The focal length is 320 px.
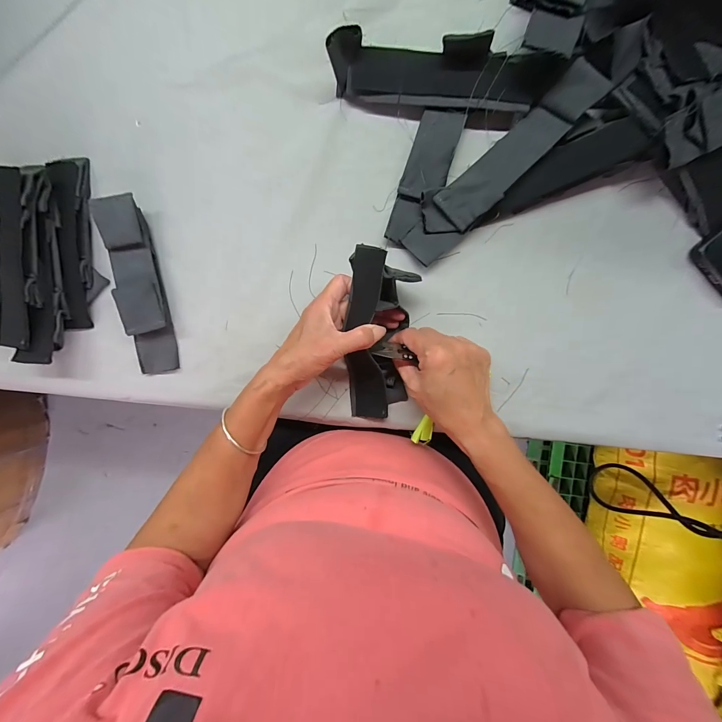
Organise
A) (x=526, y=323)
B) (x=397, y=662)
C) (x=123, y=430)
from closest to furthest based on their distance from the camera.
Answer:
(x=397, y=662)
(x=526, y=323)
(x=123, y=430)

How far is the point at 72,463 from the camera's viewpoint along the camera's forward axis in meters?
1.269

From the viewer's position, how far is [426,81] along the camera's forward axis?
0.328 metres

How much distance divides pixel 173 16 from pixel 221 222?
0.751ft

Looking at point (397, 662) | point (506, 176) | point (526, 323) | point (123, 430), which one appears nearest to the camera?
point (397, 662)

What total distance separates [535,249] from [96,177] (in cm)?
51.1

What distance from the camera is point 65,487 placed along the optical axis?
50.33 inches

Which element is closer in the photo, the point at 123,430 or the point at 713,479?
the point at 713,479

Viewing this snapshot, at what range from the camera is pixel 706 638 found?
65.4cm

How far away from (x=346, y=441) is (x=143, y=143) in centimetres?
41.6

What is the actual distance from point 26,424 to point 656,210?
5.813ft

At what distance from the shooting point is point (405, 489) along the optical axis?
0.314 metres

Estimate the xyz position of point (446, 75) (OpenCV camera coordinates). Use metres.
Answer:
(0.086, -0.288, 0.325)

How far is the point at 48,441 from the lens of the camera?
4.086ft

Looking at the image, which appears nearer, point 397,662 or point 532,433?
point 397,662

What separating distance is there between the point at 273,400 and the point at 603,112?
1.468ft

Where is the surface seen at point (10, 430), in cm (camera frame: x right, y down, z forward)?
(-120.5, 23.9, 110.9)

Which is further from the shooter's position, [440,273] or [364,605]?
[440,273]

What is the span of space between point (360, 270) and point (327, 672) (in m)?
0.287

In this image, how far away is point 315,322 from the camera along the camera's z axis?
30.2 cm

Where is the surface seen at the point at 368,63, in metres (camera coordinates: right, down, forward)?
(0.007, -0.306, 0.331)

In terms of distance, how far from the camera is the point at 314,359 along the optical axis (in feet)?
0.953

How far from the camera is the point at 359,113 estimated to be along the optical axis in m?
0.351
